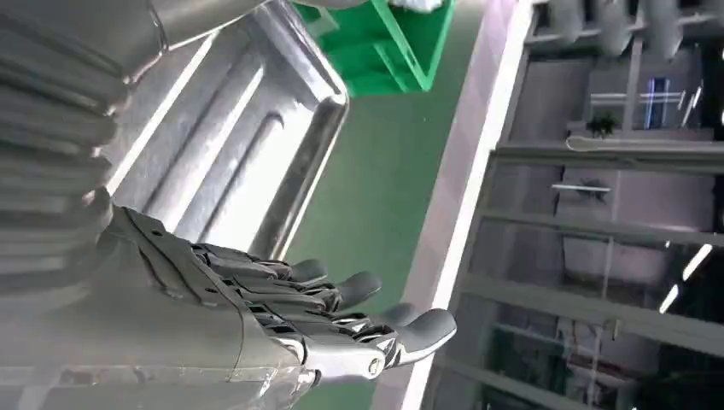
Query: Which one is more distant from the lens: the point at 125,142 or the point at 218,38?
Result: Of the two, the point at 125,142 and the point at 218,38, the farther is the point at 218,38.
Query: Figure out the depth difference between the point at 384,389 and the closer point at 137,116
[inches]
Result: Depth-wise, the point at 384,389 exceeds the point at 137,116 by 80.1 inches.
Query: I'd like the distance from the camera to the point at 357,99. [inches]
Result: The camera sees the point at 357,99 at a depth of 20.2 inches.
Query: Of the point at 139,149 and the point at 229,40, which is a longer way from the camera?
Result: Between the point at 139,149 and the point at 229,40, the object deeper in the scene is the point at 229,40.
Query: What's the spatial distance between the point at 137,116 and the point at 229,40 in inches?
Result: Going straight from the point at 137,116 to the point at 229,40 covers 3.4 inches.
